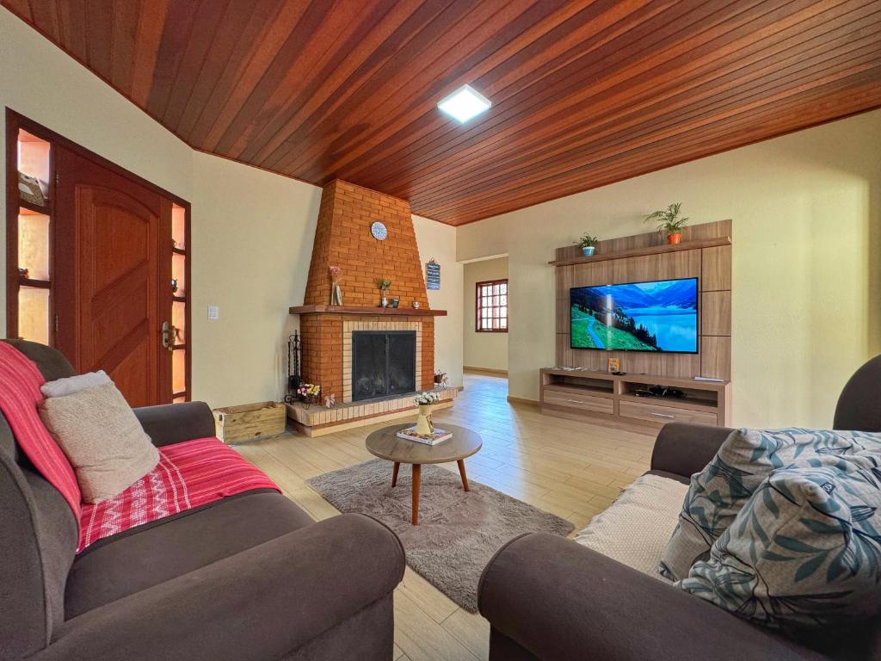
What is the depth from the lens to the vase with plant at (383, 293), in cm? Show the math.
Edge pixels: (384, 278), (384, 308)
True span across the line of sight ~ 34.6 cm
Span in the image = 308 - 278 = 30 px
Focal length ~ 360 px
Depth = focal length * true span / span in the image = 360 * 34.6 / 30 = 415.2 cm
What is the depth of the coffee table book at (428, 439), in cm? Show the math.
Edge pixels: (396, 434), (452, 437)
True span across the line of sight ~ 32.6 cm
Span in the image = sqrt((452 - 396)**2 + (437 - 434)**2) = 56 px
Depth = focal length * true span / span in the image = 360 * 32.6 / 56 = 209.6 cm
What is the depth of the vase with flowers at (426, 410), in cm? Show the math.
Edge pixels: (426, 391), (426, 435)
True span across the line of sight ~ 26.7 cm
Span in the image = 435 - 391 = 44 px
Depth = focal length * true span / span in the image = 360 * 26.7 / 44 = 218.5 cm
